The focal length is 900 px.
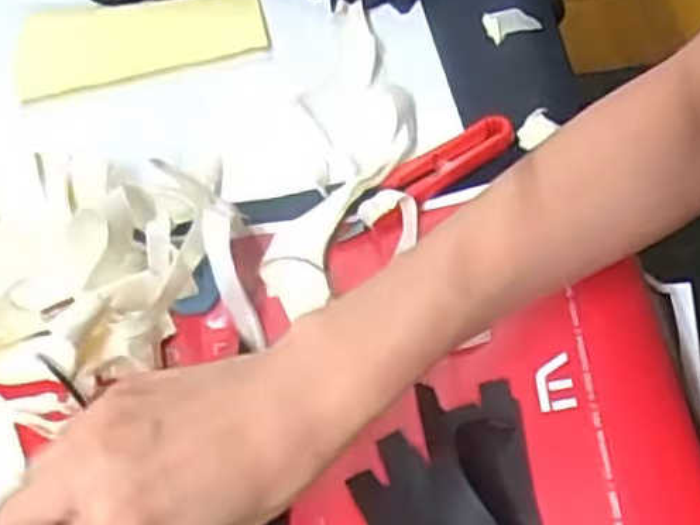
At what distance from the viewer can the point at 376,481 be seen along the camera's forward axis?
39.6 cm

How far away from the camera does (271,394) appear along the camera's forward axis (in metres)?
0.331

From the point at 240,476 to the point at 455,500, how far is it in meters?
0.093

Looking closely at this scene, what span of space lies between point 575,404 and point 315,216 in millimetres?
173

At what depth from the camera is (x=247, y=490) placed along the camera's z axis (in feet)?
1.060

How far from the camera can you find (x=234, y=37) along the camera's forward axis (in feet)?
1.867

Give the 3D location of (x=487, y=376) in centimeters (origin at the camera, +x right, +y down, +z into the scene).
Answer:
(6.4, 5.3, 41.4)

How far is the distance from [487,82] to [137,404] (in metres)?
0.309

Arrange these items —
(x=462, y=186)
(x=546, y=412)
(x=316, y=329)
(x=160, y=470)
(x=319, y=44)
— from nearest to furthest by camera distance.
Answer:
(x=160, y=470)
(x=316, y=329)
(x=546, y=412)
(x=462, y=186)
(x=319, y=44)

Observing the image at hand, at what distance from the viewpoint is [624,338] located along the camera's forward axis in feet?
1.334

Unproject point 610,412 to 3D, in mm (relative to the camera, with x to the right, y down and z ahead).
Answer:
(115, 67, 389)

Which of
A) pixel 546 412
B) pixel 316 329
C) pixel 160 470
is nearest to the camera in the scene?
pixel 160 470

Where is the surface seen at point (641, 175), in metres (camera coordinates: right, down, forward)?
(0.124, -0.037, 0.371)

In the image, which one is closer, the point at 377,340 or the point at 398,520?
the point at 377,340

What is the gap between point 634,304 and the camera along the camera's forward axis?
0.412m

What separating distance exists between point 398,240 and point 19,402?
0.195 metres

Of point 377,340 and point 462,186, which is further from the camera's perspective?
point 462,186

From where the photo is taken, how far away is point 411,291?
35.4 cm

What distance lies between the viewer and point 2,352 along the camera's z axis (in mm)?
460

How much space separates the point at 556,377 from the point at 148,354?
0.187 m

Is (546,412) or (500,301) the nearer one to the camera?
(500,301)

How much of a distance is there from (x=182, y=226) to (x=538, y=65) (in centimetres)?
24.0

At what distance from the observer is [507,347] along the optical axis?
1.370ft
